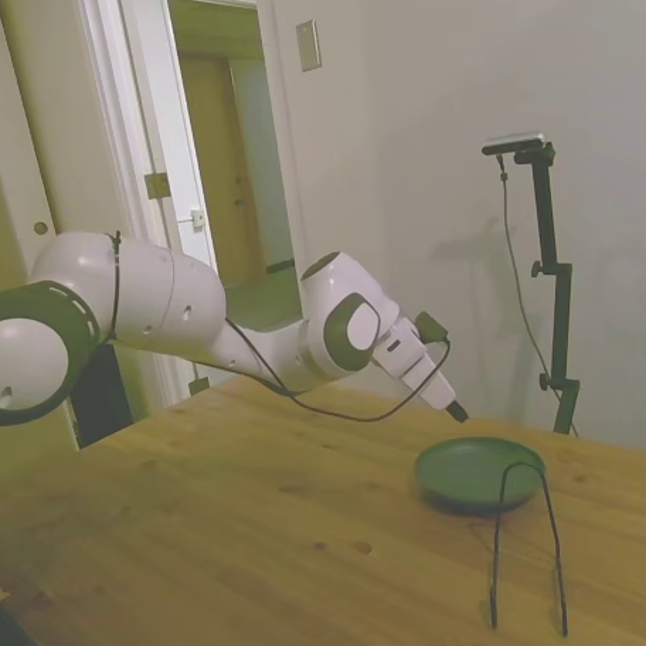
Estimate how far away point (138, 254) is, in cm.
53.1
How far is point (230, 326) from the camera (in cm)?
72.1
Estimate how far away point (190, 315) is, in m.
0.55
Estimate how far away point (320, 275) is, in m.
0.74
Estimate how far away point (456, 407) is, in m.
0.87
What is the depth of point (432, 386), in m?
0.76
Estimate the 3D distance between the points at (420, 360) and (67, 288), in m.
0.45
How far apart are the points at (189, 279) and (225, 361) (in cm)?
18.0
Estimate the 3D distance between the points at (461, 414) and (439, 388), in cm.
14.6
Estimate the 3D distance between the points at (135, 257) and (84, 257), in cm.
4.5
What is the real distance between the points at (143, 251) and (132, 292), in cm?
4.5
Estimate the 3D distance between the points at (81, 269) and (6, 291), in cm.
7.1
